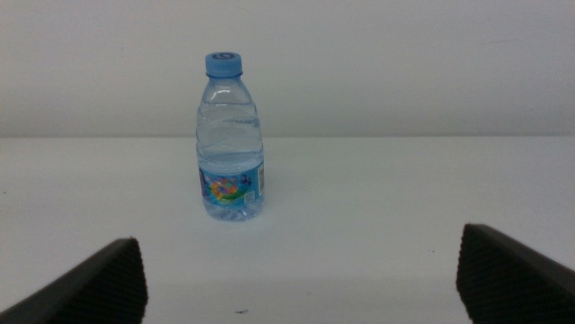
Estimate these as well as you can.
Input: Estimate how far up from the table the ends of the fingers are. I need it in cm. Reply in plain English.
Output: The tool tip's height over the table is 17.8 centimeters.
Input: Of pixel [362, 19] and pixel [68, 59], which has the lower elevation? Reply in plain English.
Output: The one that's lower is pixel [68, 59].
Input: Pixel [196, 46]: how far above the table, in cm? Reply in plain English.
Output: Measured up from the table, pixel [196, 46] is at 12.2 centimeters.
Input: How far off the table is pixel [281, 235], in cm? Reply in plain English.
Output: Pixel [281, 235] is 0.0 centimeters above the table.
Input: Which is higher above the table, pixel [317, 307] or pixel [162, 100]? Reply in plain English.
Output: Of pixel [317, 307] and pixel [162, 100], pixel [162, 100] is higher.
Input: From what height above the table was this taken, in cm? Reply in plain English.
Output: The camera is 26.4 centimeters above the table.
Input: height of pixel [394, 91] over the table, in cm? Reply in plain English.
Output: Pixel [394, 91] is 5.9 centimeters above the table.
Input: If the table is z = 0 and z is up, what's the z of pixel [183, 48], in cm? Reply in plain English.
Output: Relative to the table, the height of pixel [183, 48] is 11.9 centimeters.
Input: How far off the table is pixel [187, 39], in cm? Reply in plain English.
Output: Relative to the table, the height of pixel [187, 39] is 13.1 centimeters.
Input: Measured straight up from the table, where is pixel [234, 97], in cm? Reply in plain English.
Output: Relative to the table, the height of pixel [234, 97] is 13.8 centimeters.
